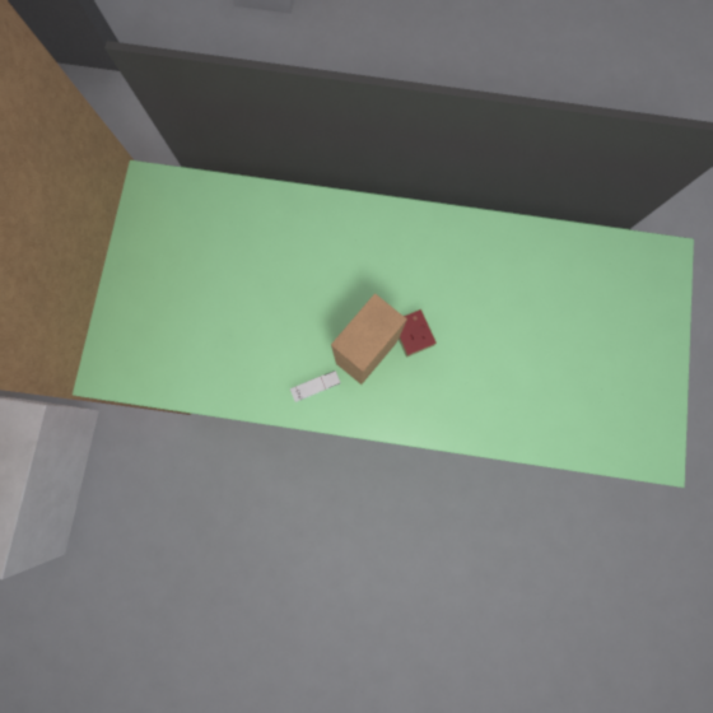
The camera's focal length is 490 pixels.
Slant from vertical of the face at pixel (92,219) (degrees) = 0
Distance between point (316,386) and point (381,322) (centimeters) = 27.6
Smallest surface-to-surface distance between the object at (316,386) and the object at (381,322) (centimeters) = 1.3
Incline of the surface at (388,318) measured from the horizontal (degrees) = 0
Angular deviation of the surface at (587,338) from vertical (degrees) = 90
